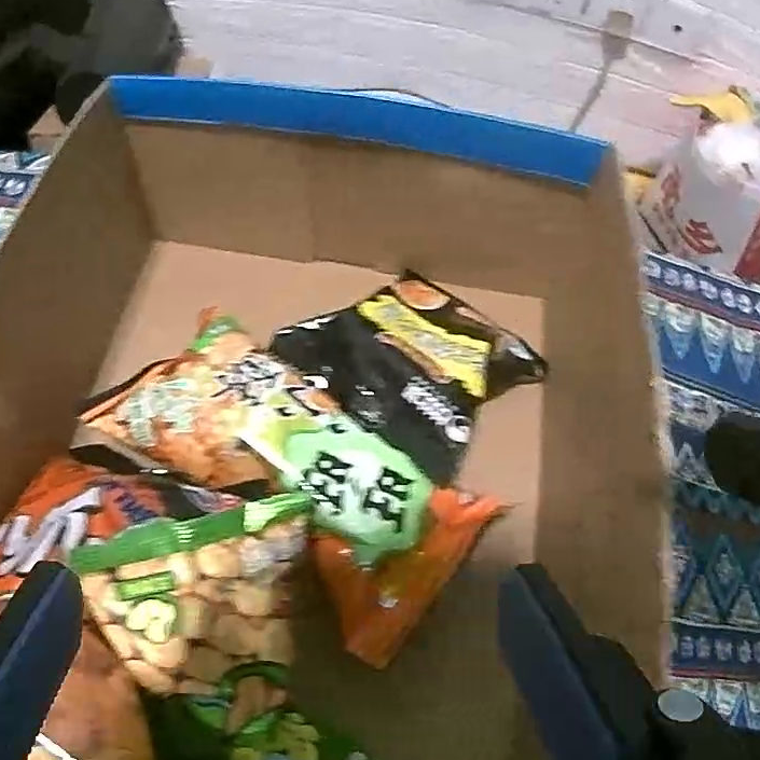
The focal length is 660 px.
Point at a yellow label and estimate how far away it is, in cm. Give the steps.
Location: (448, 355)
Edge pixels: (360, 303), (486, 372)
Apparent span = sqrt((486 - 360)^2 + (372 - 303)^2) = 144 px
Actual span: about 5.9 cm
Depth = focal length * actual span / apparent span = 660 * 5.9 / 144 = 27.0 cm
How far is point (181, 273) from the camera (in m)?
0.343
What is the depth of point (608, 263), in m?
0.231
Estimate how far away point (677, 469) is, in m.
0.283
